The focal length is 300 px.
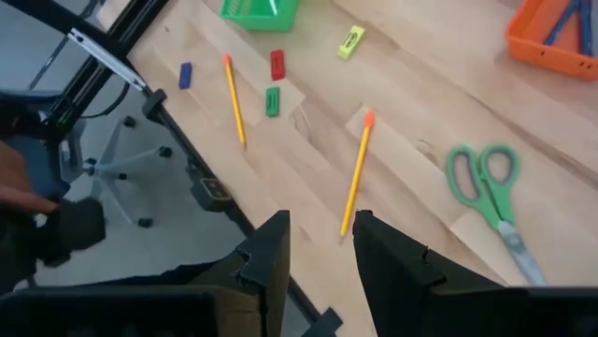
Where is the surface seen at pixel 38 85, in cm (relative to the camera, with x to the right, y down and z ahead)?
(-206.6, -68.2, 240.4)

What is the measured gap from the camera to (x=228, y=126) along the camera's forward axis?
514 mm

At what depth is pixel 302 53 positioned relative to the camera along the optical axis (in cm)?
48.2

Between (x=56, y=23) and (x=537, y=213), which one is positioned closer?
(x=537, y=213)

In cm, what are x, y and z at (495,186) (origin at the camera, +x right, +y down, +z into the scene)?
(22.5, 1.8, 34.1)

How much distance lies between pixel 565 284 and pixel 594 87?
21.3 cm

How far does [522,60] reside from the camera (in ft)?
1.160

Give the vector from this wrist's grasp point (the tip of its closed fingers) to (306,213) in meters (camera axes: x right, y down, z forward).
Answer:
(0.003, 0.043, 0.324)

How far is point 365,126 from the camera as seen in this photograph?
0.415m

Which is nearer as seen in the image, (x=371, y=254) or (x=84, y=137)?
(x=371, y=254)

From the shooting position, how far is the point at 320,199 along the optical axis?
42.8 centimetres

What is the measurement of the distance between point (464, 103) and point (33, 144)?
5.219ft

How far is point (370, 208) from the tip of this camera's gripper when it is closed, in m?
0.304

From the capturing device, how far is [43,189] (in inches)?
46.85

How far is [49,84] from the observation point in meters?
2.340

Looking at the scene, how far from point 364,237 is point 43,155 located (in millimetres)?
1546

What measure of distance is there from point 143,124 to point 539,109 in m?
1.903

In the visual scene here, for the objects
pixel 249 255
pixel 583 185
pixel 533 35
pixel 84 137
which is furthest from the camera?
pixel 84 137

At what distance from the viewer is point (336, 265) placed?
0.403m

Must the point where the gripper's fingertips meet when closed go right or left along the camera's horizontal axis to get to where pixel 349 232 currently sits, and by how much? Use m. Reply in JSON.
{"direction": "right", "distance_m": 0.060}

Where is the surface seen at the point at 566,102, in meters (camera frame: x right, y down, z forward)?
(0.302, -0.076, 0.335)

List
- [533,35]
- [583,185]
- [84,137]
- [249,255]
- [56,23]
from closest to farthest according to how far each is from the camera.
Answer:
[249,255] → [583,185] → [533,35] → [56,23] → [84,137]

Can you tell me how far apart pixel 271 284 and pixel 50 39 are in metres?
3.297

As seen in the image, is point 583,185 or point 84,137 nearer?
point 583,185

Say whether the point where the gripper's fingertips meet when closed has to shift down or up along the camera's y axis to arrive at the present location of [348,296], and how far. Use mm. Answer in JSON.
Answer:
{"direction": "down", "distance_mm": 143}

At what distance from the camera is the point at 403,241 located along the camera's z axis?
0.080 meters

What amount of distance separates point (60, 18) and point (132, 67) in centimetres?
13.8
